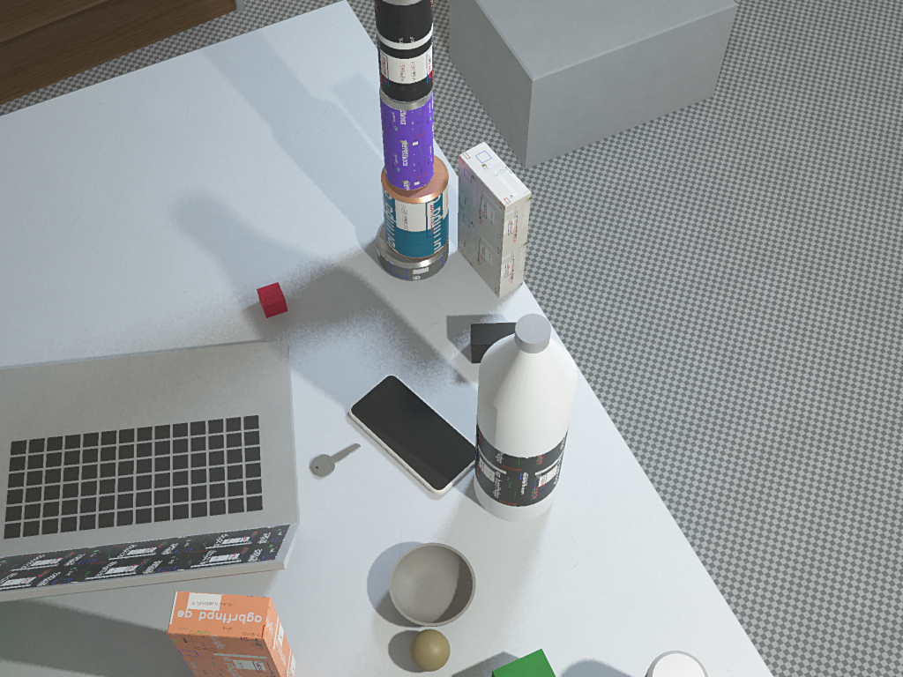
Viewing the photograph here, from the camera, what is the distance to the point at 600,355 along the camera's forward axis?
2147mm

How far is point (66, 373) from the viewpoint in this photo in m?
1.31

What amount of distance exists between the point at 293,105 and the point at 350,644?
2.340 feet

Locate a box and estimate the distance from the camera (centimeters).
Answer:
(229,636), 97.7 centimeters

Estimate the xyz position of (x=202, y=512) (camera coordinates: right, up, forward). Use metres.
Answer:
(-0.257, -0.180, 1.225)

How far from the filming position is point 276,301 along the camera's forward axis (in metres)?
1.34

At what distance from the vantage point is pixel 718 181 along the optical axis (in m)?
2.36

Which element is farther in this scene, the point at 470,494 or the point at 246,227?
the point at 246,227

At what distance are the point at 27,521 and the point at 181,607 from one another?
314 mm

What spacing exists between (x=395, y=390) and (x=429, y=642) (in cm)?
29.4

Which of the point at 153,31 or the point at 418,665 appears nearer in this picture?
the point at 418,665

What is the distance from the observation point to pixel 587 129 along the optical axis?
2355mm

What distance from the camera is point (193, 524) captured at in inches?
47.98

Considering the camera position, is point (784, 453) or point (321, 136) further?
point (784, 453)

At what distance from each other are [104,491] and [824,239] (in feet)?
5.07

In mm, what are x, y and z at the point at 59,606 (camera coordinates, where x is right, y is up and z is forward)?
(-392, -268, 1186)

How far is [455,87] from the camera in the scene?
8.154ft

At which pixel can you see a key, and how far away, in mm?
(330, 462), 1265 mm

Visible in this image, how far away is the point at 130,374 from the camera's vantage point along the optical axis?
51.61 inches
